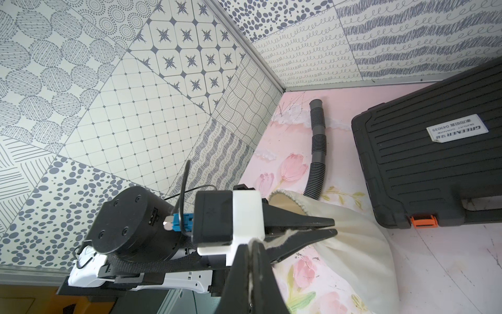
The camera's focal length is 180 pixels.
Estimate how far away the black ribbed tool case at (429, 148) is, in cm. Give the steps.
Real size ≈ 28.3 cm
Edge pixels: (426, 87), (434, 226)
Apparent size = √((434 - 426)² + (226 - 87)²) = 139 px
Depth = focal length × real size / apparent size = 180 × 28.3 / 139 = 36.6 cm
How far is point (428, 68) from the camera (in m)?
0.479
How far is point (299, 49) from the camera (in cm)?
65.9
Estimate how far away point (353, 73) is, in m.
0.626
